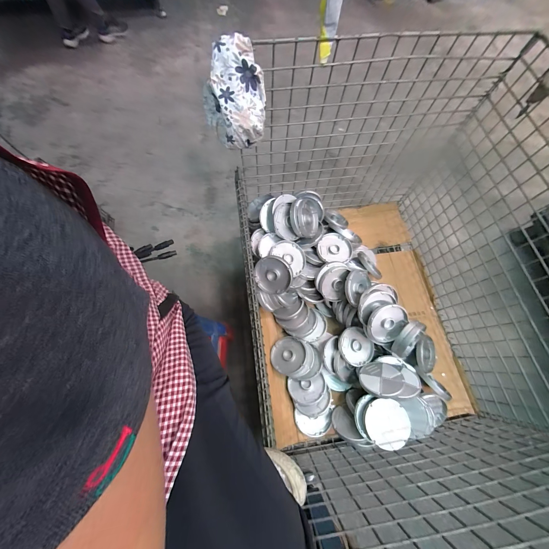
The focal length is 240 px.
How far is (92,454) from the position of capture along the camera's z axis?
8.3 cm

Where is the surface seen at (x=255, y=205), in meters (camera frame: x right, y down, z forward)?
(-0.080, -0.297, 1.010)

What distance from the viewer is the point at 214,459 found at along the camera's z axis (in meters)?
0.28

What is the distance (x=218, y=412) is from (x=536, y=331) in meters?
0.89

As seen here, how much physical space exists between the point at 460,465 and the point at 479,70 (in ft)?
3.41

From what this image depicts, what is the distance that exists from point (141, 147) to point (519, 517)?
82.60 inches

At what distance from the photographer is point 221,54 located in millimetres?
498

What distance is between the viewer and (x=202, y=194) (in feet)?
4.48

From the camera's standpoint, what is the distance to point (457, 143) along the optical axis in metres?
0.84

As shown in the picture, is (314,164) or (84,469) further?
(314,164)

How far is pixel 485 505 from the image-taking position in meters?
0.44

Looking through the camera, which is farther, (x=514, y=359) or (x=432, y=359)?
(x=432, y=359)

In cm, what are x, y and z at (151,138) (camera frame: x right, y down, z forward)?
(-80.6, -88.9, 154.9)

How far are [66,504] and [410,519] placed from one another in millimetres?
598

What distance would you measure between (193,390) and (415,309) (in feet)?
3.31

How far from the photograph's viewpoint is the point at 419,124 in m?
0.80

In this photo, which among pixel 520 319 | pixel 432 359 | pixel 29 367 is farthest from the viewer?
pixel 432 359

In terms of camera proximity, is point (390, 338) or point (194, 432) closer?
point (194, 432)

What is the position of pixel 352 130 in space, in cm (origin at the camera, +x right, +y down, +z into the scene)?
(26.1, -48.0, 79.0)

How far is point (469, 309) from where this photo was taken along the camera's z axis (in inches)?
34.45

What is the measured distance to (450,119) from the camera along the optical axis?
0.80 meters

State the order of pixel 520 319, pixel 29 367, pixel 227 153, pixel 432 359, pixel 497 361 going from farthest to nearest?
pixel 227 153 > pixel 432 359 > pixel 497 361 > pixel 520 319 > pixel 29 367

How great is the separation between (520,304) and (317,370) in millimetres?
651
